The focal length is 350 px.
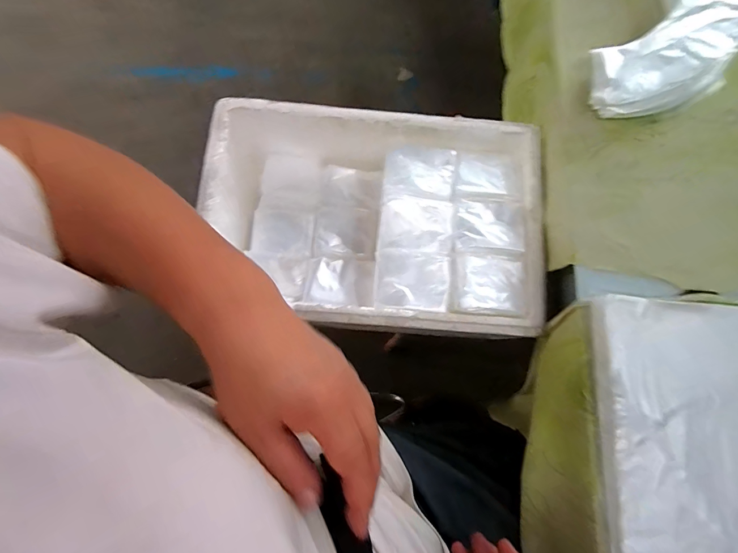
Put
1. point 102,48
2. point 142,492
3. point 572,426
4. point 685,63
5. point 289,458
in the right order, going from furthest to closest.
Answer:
1. point 102,48
2. point 685,63
3. point 572,426
4. point 289,458
5. point 142,492

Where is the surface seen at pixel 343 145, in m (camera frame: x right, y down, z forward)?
(-0.035, -0.181, 0.488)

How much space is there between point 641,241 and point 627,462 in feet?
0.697

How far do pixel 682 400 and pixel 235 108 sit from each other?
0.551 metres

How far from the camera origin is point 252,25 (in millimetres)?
1213

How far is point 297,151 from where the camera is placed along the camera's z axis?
51.3 centimetres

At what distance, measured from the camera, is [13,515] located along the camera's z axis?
0.120 meters

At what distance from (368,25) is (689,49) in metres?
1.112

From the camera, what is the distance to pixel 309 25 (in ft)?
4.043

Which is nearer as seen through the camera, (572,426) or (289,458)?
(289,458)

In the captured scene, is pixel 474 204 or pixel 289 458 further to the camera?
pixel 474 204

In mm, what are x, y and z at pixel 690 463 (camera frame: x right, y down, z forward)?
(272, 159, 299)

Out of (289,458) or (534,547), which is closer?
(289,458)

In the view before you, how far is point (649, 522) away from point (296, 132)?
0.545 metres

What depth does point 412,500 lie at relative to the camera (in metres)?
0.348

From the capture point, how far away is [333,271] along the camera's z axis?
45.2 centimetres

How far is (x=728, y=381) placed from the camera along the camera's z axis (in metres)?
0.315

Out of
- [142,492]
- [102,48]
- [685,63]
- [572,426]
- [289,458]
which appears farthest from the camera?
[102,48]

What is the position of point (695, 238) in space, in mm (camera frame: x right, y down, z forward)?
(338, -40, 366)

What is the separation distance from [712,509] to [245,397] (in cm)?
38.5

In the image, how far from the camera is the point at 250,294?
0.223m

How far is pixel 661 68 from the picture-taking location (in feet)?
1.212

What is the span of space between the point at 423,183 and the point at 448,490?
1.188ft
